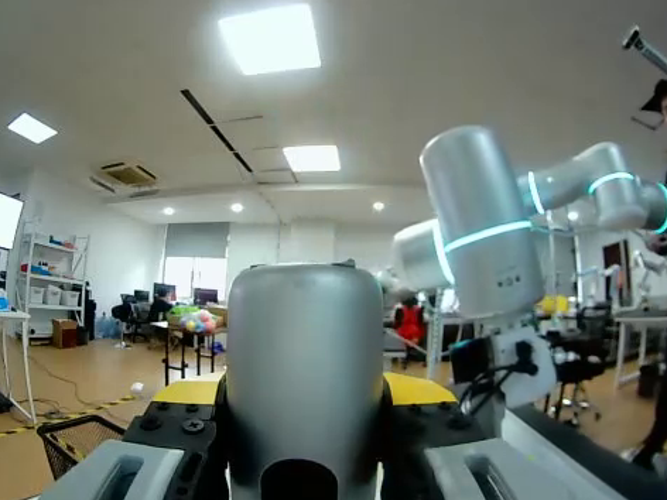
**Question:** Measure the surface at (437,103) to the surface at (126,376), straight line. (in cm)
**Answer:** 412.8 cm

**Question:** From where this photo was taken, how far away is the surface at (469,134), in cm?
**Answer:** 25.9 cm

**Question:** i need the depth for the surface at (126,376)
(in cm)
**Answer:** 243.7 cm

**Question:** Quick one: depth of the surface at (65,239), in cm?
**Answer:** 328.1 cm

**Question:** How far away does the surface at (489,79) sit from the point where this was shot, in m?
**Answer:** 1.893 m

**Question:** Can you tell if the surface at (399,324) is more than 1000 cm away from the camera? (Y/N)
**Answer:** N

